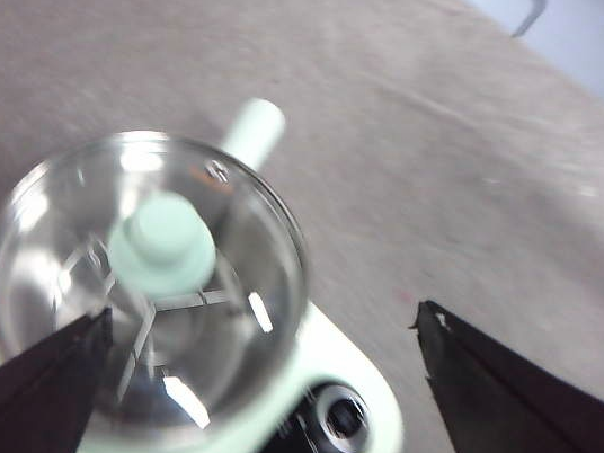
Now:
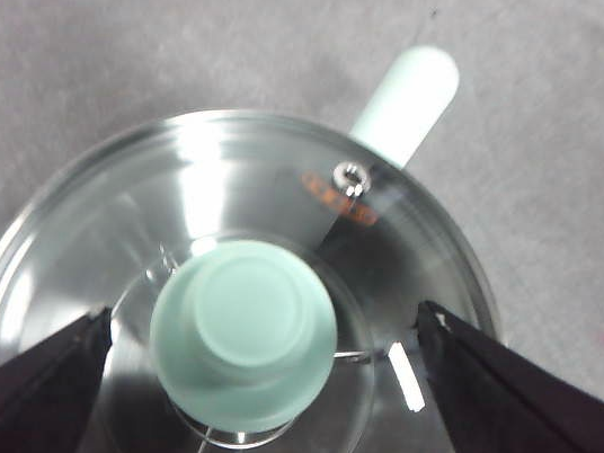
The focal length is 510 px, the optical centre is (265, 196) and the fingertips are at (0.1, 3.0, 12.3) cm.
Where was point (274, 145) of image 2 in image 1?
[173, 155]
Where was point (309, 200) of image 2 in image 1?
[196, 185]
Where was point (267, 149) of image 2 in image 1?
[170, 154]
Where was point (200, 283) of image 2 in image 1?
[140, 213]
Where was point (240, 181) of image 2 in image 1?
[153, 175]
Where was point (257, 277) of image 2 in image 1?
[172, 208]
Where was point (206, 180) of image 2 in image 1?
[132, 175]
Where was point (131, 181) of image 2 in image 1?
[82, 178]
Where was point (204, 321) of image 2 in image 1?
[146, 230]
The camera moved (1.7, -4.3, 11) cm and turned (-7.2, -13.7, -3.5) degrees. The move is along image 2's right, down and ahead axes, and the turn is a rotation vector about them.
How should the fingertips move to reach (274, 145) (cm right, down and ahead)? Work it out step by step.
Match in image 1: (173, 155)
Lens distortion: small
With the camera's turn undone = (173, 155) rotated by (7.2, 13.7, 3.5) degrees = (300, 88)
Parallax in y = 88 - 145 = -57 px
Pixels from centre = 88 - 196 = -108 px
Depth = (focal length * move down - pixels from centre * move ahead) / parallax = (510 * (-4.3) - (-108) * 11) / (-57) = (-2193 - (-1188)) / (-57) = -1005 / (-57) = 17.6 cm
Right of the camera = (x - centre x) * depth / focal length = (274 - 265) * 17.6 / 510 = 0.3 cm
Down from the camera = (y - centre y) * depth / focal length = (145 - 196) * 17.6 / 510 = -1.8 cm
Offset = (right, down, depth) - fingertips = (0.3, -1.8, 17.6) - (0.1, 3.0, 12.3) = (0.2, -4.8, 5.3) cm
Between the fingers? no
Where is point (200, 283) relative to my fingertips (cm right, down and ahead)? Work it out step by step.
Match in image 1: (140, 213)
Lens distortion: small
With the camera's turn undone = (140, 213) rotated by (7.2, 13.7, 3.5) degrees = (265, 145)
Parallax in y = 145 - 283 = -138 px
Pixels from centre = 145 - 196 = -51 px
Depth = (focal length * move down - pixels from centre * move ahead) / parallax = (510 * (-4.3) - (-51) * 11) / (-138) = (-2193 - (-561)) / (-138) = -1632 / (-138) = 11.8 cm
Right of the camera = (x - centre x) * depth / focal length = (200 - 265) * 11.8 / 510 = -1.5 cm
Down from the camera = (y - centre y) * depth / focal length = (283 - 196) * 11.8 / 510 = 2.0 cm
Offset = (right, down, depth) - fingertips = (-1.5, 2.0, 11.8) - (0.1, 3.0, 12.3) = (-1.6, -1.0, -0.5) cm
Between the fingers? maybe
